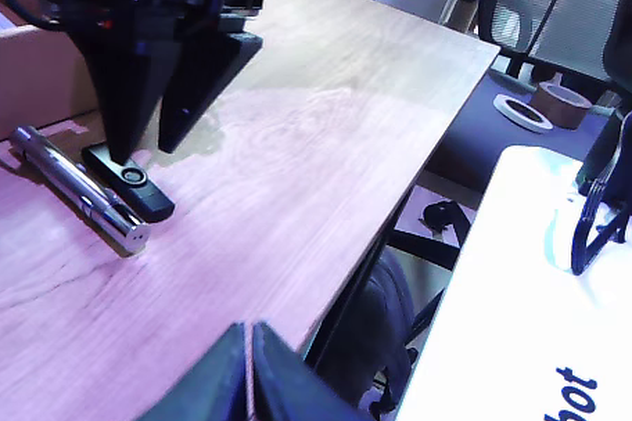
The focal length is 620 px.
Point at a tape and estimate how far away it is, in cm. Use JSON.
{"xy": [520, 114], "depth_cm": 124.4}
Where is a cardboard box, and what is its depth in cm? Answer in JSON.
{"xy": [15, 76], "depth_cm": 35.6}
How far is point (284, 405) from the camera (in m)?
0.094
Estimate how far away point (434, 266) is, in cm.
143.0
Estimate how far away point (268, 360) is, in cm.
11.1
